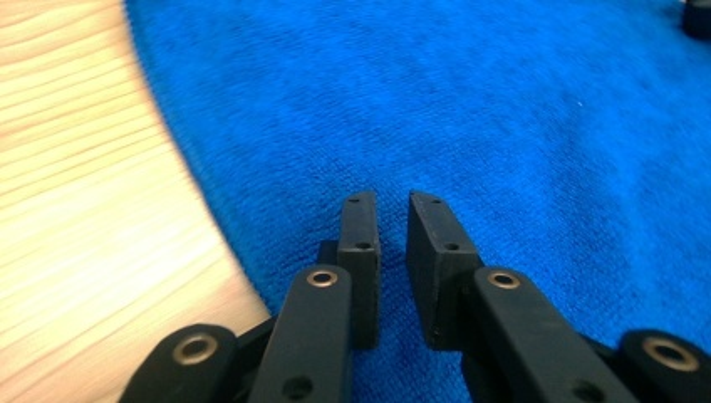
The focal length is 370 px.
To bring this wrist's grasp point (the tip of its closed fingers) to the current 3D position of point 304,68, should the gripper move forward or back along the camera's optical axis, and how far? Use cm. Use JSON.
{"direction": "forward", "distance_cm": 2.2}

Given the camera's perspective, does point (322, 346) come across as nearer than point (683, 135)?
Yes

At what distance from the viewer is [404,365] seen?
0.09m

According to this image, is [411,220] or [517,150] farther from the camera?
[517,150]

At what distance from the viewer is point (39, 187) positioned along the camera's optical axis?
0.367 ft

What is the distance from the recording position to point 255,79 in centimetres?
12.8

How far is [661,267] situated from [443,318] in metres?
0.10

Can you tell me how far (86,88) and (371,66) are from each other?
0.347 feet

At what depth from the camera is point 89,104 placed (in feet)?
0.42

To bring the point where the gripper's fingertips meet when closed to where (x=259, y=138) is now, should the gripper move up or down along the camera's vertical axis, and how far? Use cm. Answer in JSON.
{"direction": "up", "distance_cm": 2.8}

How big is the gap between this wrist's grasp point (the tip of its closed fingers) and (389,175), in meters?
0.02

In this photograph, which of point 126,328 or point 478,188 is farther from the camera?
point 478,188

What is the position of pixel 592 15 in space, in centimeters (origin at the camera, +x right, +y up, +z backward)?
(13.7, 10.8, -20.9)

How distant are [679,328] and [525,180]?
6.4cm

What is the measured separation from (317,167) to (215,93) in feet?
0.14

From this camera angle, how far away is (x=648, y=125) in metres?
0.17

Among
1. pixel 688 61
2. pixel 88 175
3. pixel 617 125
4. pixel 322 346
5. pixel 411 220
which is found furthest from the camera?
pixel 688 61

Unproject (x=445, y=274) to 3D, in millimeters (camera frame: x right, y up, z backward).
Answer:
(18, -15, -73)

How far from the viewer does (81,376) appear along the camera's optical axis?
0.305 feet

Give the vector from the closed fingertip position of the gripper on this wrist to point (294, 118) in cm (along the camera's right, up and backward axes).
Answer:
(-3.0, 3.6, -1.0)

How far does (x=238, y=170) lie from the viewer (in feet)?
0.36

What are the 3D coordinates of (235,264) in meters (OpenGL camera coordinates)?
(-0.034, -0.018, -0.103)

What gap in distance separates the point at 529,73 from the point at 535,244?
0.09 meters

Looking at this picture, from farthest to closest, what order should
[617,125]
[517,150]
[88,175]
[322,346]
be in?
[617,125], [517,150], [88,175], [322,346]

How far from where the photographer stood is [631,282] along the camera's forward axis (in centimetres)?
11.7

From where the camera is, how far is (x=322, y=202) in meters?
0.11

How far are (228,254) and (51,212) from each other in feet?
0.19
